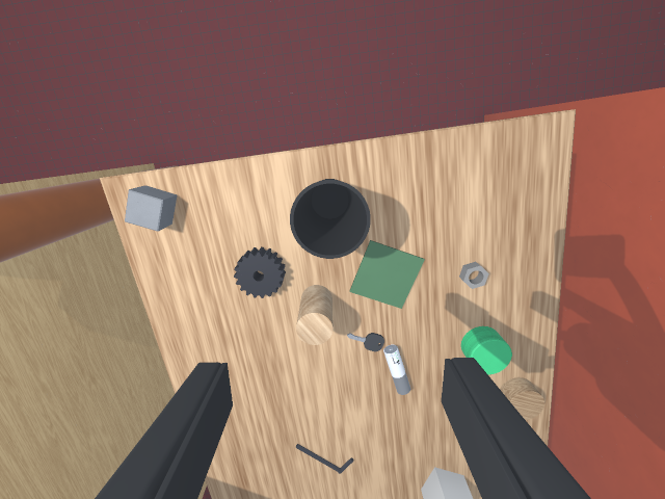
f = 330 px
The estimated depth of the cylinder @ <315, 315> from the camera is 334 millimeters.
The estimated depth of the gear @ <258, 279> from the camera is 377 millimeters.
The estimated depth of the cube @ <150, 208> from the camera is 333 millimeters.
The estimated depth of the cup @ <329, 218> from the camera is 368 millimeters.
